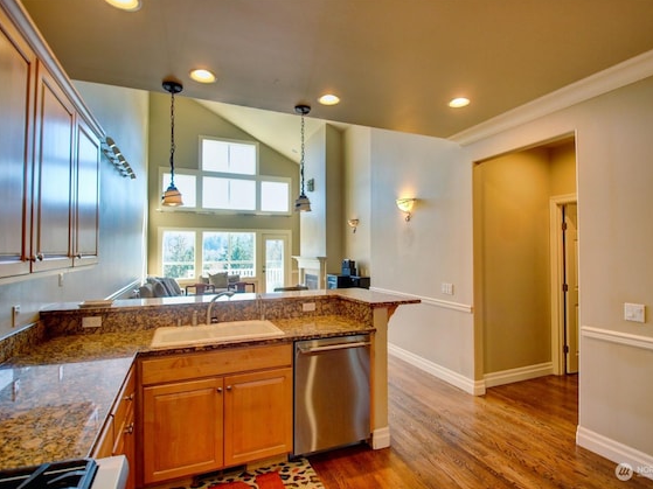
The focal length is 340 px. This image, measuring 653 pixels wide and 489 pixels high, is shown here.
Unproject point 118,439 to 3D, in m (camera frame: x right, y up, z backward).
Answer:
(-0.90, -0.84, -1.49)

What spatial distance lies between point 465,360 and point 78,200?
3.61 metres

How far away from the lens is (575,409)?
3.15 metres

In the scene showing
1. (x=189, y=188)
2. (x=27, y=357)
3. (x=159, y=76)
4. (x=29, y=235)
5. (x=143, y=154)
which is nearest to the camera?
(x=29, y=235)

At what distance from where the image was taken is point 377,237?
530 centimetres

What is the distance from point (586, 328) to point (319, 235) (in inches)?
236

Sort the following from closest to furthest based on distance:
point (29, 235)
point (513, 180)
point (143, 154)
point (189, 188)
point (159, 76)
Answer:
point (29, 235)
point (159, 76)
point (513, 180)
point (143, 154)
point (189, 188)

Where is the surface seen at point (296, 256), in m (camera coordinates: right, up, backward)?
(-0.85, -0.33, -9.67)

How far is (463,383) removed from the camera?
3613 mm

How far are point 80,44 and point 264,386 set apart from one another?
227cm

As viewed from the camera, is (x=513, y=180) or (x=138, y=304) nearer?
(x=138, y=304)

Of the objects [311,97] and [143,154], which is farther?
[143,154]

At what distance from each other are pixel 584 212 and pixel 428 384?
2.30m

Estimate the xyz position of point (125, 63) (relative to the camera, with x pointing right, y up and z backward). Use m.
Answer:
(-1.23, 1.11, -2.10)

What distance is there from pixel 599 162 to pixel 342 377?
2396 millimetres

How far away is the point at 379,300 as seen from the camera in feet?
8.67

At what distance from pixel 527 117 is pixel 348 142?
5097mm

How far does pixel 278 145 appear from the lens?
9.34 meters

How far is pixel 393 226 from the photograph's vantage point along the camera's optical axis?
16.0 ft

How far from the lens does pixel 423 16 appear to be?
1.69 meters

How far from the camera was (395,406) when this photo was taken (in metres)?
3.23

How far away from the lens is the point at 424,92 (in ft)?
8.27

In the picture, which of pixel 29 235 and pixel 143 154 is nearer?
pixel 29 235
